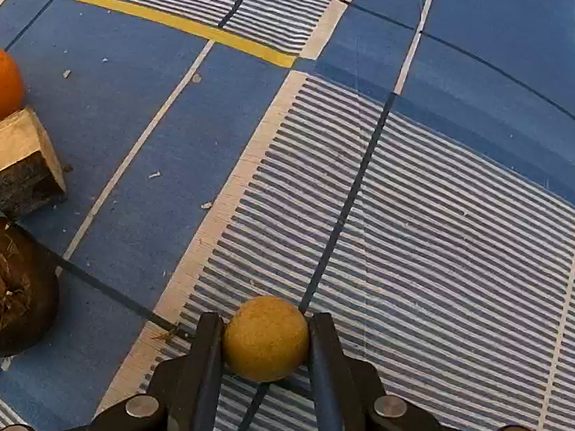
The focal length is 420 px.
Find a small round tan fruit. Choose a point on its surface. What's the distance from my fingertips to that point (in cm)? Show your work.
Where the fingertips would meet: at (268, 329), depth ≈ 12.9 cm
Small round tan fruit: at (265, 338), depth ≈ 10.7 cm
Ahead = object depth − fingertip depth = 10.7 − 12.9 = -2.2 cm
Right of the fingertips ≈ -0.1 cm
Down from the fingertips ≈ -0.4 cm
Total distance = √(ahead² + right² + down²) = √((-2.2)² + (-0.1)² + (-0.4)²) = 2.2 cm
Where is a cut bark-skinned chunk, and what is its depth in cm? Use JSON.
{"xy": [18, 162], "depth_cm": 11.4}
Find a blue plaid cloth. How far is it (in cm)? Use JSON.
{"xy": [481, 117], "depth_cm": 15.6}
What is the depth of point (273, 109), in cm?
15.5
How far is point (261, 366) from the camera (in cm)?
10.7
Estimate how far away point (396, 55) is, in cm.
16.6
